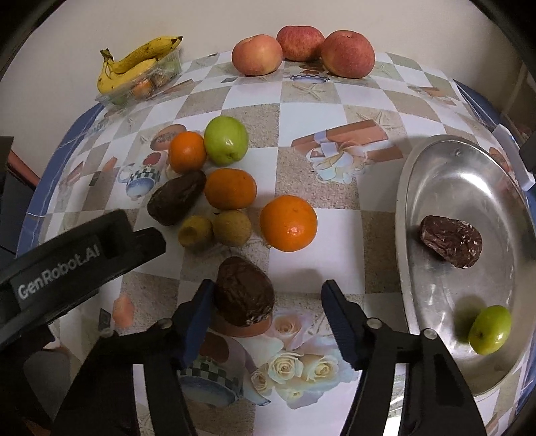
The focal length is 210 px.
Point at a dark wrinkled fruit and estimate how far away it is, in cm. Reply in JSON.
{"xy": [243, 291], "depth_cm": 10.5}
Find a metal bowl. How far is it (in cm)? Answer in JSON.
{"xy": [406, 187], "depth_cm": 11.0}
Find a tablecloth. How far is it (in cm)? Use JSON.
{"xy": [300, 110], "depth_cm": 18.3}
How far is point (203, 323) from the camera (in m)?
0.092
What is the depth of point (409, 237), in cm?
12.4
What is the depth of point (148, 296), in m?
0.141
